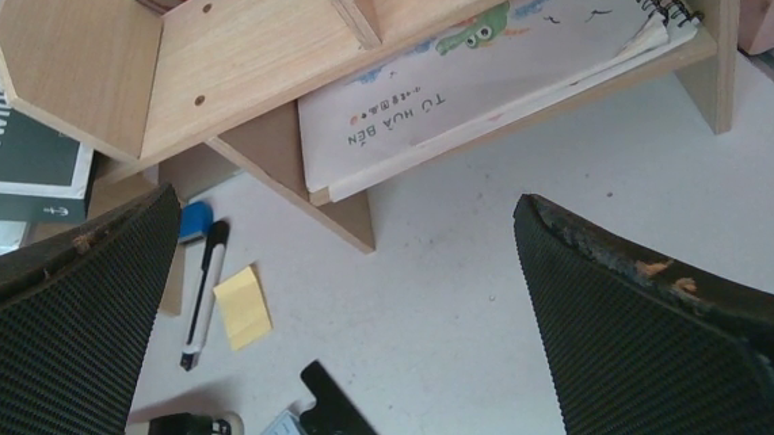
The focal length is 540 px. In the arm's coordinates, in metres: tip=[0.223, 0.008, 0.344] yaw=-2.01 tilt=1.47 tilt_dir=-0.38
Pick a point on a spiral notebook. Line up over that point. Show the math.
Spiral notebook: pixel (548, 45)
Going straight down, the gripper lands at: (569, 385)
Gap right in the picture ≈ 0.050 m, ignoring height (the point only appears left of the landing spot because of the viewpoint)
Gap up in the picture ≈ 0.201 m
Picture right, in the arm's axes = (cos(yaw), sin(yaw)) = (cos(-2.01), sin(-2.01)) = (-0.425, -0.905)
Picture up, in the arm's axes = (-sin(yaw), cos(yaw)) = (0.905, -0.425)
Move = gap right * picture right + gap up * picture up = 0.050 * (-0.425, -0.905) + 0.201 * (0.905, -0.425) = (0.161, -0.131) m
Target = tip + move = (0.223, 0.008) + (0.161, -0.131) = (0.384, -0.123) m
Length of the move = sqrt(0.161^2 + (-0.131)^2) = 0.208 m
Already lined up (within 0.02 m)? 0.208 >= 0.02, so no
